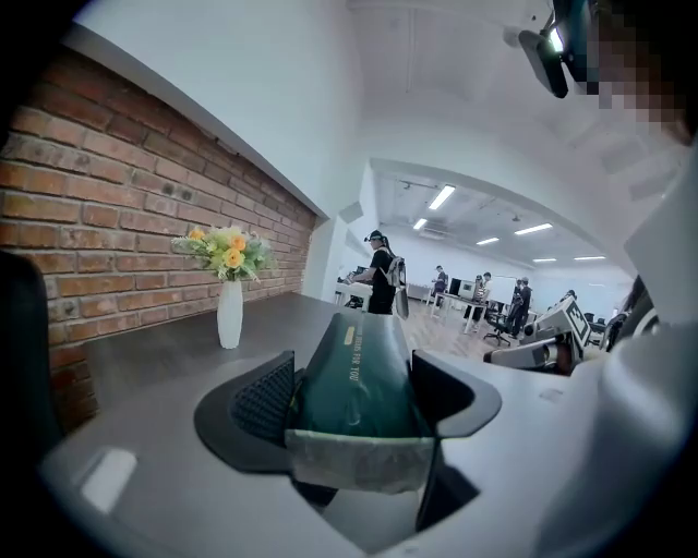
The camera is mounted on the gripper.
Q: Camera distance of the packet at (354, 372)? Reply in plain English.
A: That's 96 millimetres.
Q: Give the depth of the point at (203, 219) relative to the camera. Reply in plain English.
A: About 463 millimetres.
Q: what is distance of the point at (255, 149) to the camera
Reply in plain English.
A: Estimated at 456 millimetres.
Q: Could you estimate how far the point at (273, 213) is from the camera? Reply in plain English.
A: Depth: 837 millimetres.
Q: So how far away from us is the point at (332, 240) in this picture? Reply in plain English.
A: The camera is 1342 millimetres from the point at (332, 240).
Q: is the point at (418, 234) closer than 3000 millimetres to the camera
A: no
Q: Is it the case that the point at (431, 201) is closer to the camera than the point at (425, 155)?
A: no
